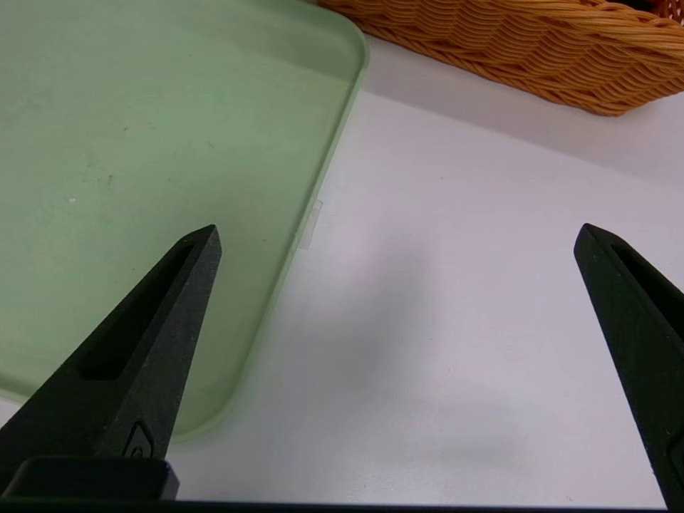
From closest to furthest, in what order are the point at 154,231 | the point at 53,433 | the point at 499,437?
the point at 53,433 < the point at 499,437 < the point at 154,231

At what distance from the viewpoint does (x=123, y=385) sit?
7.1cm

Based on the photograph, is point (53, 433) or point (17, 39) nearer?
point (53, 433)

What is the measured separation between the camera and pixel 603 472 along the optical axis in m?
0.220

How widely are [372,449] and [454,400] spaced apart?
0.047m

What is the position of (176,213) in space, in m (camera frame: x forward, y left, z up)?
(0.247, 0.087, 0.023)

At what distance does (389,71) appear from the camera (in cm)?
30.2

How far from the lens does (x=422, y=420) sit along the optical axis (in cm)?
22.1

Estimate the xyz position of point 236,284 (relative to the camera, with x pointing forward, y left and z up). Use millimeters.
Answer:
(236, 53, -14)

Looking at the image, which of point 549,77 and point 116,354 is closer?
point 116,354

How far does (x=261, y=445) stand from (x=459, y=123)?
0.719ft

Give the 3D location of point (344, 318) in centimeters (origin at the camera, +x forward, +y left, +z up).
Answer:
(23.6, -0.1, -3.2)

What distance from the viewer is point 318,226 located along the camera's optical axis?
254 millimetres

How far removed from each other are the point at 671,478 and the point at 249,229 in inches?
8.20

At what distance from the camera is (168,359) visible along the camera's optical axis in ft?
0.284

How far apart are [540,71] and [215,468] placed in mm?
286

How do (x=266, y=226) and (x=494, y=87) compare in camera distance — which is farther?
(x=494, y=87)

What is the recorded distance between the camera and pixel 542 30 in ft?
0.811

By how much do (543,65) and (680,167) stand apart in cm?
12.0

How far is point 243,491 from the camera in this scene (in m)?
0.202

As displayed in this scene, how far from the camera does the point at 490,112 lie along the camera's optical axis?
0.297m

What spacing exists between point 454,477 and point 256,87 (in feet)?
0.791

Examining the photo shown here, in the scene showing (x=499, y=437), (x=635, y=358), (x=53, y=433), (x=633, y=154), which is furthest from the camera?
(x=633, y=154)
